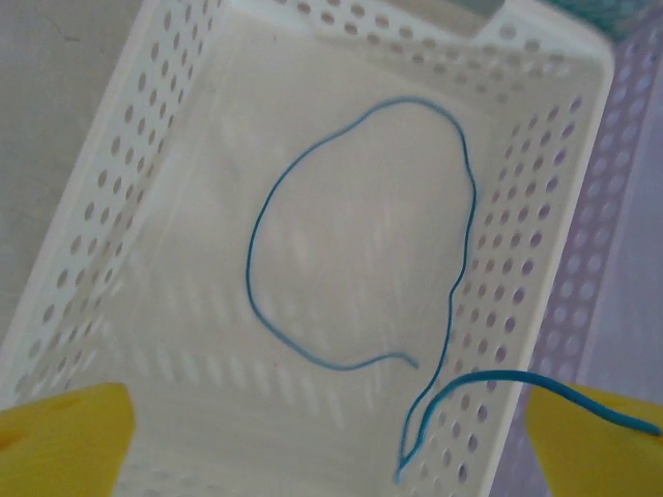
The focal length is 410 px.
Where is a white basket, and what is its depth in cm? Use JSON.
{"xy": [224, 88], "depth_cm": 24.3}
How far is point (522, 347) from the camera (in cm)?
18.6
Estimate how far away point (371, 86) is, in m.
0.257
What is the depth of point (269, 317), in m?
0.244
